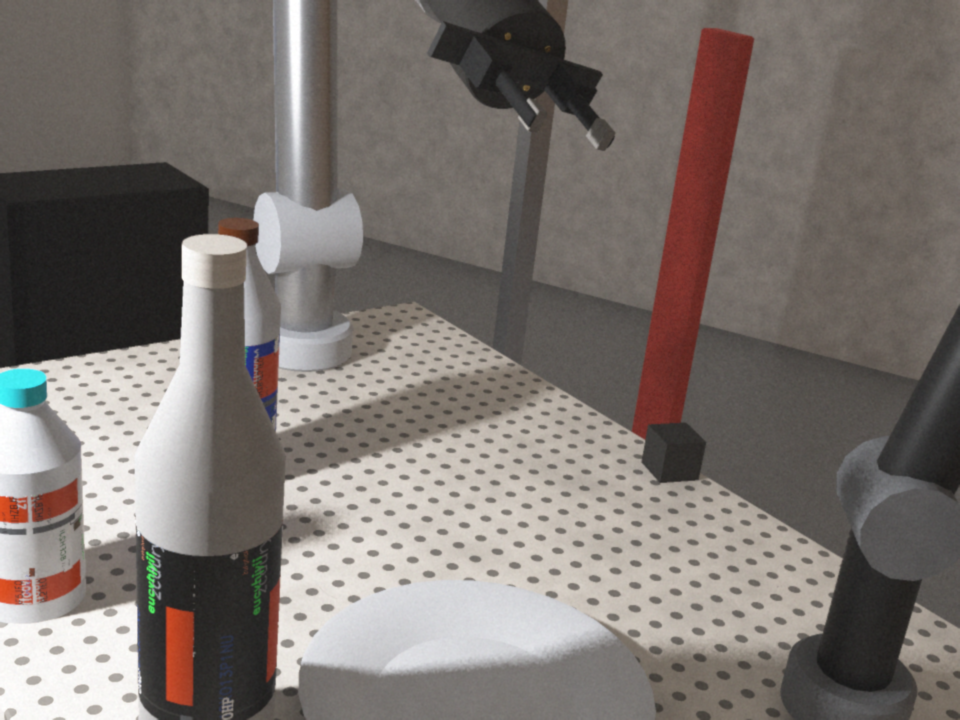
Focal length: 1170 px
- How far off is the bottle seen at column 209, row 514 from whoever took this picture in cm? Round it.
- 58 cm
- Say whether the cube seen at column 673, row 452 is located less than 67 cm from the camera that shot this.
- no
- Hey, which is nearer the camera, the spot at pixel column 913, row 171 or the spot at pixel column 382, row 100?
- the spot at pixel column 913, row 171
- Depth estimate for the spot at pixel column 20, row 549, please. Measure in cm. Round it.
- 73 cm
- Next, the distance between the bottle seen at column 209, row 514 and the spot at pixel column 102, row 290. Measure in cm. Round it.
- 228 cm
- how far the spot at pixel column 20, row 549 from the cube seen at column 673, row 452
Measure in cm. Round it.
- 54 cm
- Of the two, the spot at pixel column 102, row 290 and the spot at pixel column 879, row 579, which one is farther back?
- the spot at pixel column 102, row 290
